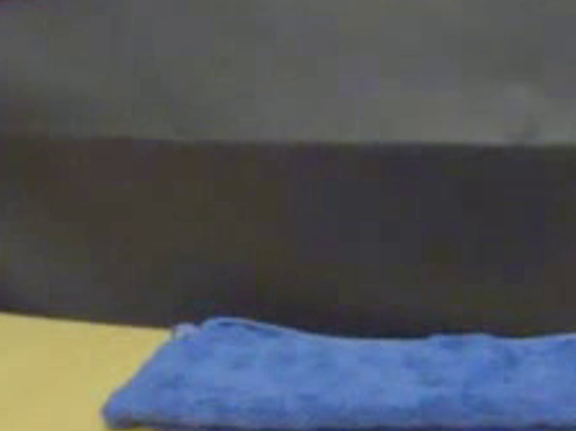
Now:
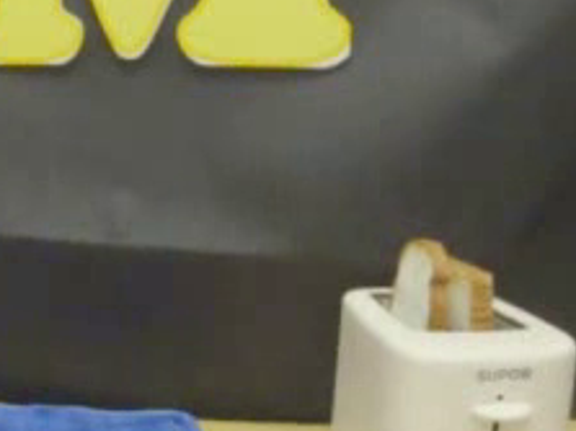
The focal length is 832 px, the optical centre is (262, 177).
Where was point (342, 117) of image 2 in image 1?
out of view
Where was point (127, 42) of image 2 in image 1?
out of view
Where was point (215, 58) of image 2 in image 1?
out of view
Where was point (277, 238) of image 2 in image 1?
out of view
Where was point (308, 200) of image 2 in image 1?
out of view
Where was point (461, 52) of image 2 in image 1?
out of view
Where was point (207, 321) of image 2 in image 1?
out of view
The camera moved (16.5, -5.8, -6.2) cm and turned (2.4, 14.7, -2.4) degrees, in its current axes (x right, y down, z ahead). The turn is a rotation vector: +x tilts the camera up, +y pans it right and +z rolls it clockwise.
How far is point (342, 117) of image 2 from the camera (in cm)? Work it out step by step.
In image 1: out of view, so can't triangulate
Depth ~ 67.4 cm
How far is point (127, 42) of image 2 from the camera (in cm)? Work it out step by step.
In image 1: out of view, so can't triangulate
Depth ~ 70.9 cm
